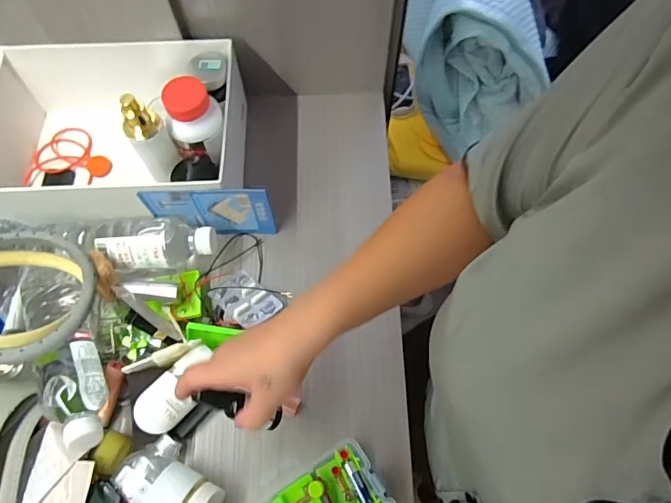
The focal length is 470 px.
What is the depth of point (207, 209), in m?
0.540
